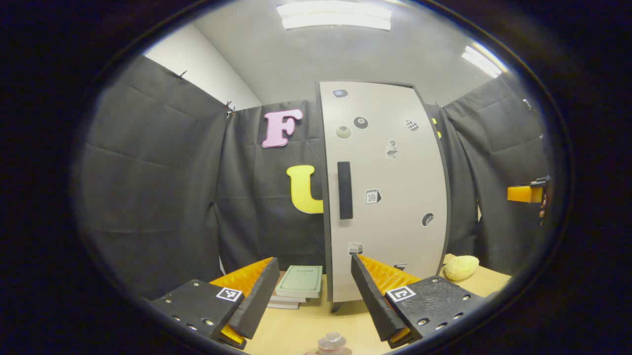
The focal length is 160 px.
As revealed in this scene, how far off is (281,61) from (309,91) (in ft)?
2.65

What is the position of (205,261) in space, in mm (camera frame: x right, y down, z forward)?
(-672, 572, 665)

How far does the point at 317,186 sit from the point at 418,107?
2.345ft

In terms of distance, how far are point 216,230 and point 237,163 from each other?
0.55m

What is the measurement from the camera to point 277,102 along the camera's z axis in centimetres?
249.6

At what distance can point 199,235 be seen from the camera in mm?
699

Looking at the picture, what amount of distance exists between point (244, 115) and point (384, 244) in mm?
1334

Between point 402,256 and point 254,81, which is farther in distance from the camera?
point 254,81

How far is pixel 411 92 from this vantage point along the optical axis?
0.44 metres

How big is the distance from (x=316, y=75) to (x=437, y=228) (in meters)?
2.43

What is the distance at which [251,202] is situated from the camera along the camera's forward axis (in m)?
0.94

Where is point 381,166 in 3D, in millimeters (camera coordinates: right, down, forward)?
(185, -40, 408)

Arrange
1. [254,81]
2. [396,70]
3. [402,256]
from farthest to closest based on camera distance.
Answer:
[254,81] → [396,70] → [402,256]

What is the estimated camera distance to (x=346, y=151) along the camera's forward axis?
1.419 ft

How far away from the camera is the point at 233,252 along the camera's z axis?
33.87 inches

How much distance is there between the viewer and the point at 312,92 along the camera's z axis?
225.8 centimetres

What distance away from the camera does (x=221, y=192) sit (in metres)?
0.95

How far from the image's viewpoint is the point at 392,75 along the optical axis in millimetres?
1649

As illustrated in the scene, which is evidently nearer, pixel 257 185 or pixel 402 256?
pixel 402 256

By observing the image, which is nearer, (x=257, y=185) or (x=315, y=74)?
(x=257, y=185)

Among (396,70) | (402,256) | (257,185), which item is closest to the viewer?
(402,256)

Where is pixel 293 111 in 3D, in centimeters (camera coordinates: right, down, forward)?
(-16.0, -58.2, 108.2)

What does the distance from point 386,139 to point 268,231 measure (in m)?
0.85
